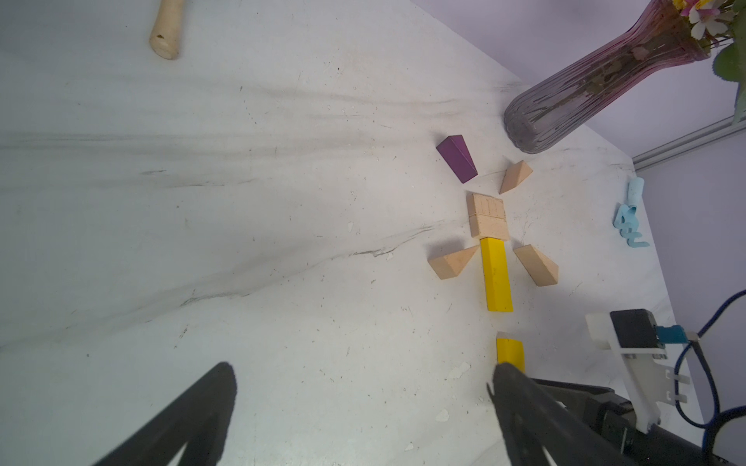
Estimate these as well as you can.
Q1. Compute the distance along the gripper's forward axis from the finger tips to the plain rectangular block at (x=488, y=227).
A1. Looks like 0.254 m.

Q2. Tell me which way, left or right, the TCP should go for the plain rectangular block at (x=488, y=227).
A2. Right for the plain rectangular block at (x=488, y=227).

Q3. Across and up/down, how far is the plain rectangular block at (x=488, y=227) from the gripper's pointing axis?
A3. Go 0.163 m right and 0.068 m down.

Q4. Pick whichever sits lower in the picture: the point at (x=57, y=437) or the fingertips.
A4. In the picture, the point at (x=57, y=437) appears lower than the fingertips.

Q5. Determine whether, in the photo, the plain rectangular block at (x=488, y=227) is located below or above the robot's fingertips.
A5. In the photo, the plain rectangular block at (x=488, y=227) is above the robot's fingertips.

